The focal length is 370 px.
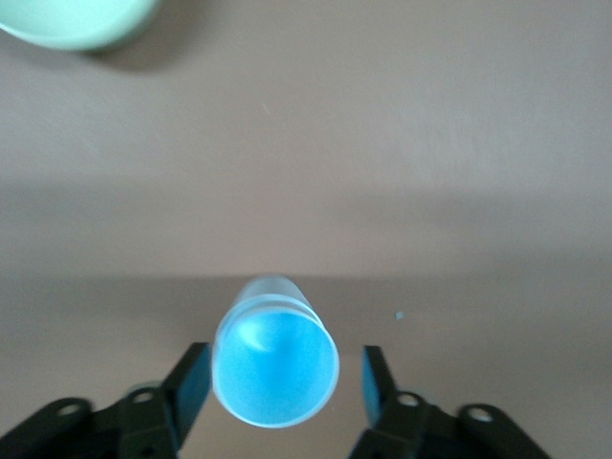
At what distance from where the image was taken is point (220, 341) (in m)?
0.21

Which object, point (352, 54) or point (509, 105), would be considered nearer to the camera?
point (352, 54)

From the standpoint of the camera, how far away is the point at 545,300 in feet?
1.19

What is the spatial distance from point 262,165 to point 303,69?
3.35 inches

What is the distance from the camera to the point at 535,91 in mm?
323

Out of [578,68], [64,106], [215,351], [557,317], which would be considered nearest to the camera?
[215,351]

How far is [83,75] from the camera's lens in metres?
0.28

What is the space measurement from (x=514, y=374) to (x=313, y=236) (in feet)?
0.84

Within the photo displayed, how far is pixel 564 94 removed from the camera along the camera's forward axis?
0.33 metres

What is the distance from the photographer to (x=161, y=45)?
286 millimetres

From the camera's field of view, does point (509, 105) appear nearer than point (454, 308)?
Yes

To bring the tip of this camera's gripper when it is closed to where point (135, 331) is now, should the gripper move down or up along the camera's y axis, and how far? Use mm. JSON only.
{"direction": "down", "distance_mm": 25}

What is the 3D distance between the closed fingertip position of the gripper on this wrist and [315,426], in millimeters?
239

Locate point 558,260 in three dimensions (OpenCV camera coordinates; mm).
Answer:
(243, 26, 357)

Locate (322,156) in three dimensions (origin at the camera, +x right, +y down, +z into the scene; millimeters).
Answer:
(12, -66, 316)

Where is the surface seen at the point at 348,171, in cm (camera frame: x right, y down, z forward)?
(3.4, -5.3, 32.0)

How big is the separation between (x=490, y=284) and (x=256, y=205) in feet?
0.77

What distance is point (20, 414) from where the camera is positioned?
333 mm

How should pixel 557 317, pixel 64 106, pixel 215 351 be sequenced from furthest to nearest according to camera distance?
pixel 557 317 > pixel 64 106 > pixel 215 351

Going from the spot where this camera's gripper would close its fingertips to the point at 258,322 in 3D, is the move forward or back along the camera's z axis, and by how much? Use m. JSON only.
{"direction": "forward", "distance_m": 0.125}

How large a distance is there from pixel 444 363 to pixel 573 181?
0.21 meters

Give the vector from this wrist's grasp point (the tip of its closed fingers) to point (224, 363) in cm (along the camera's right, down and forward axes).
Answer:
(-4.2, 1.8, 6.3)

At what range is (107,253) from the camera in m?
0.31

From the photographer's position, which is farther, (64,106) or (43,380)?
(43,380)

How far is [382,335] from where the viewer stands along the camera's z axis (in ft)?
1.16

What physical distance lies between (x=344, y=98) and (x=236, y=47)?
95 millimetres

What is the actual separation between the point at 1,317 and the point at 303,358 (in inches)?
10.58
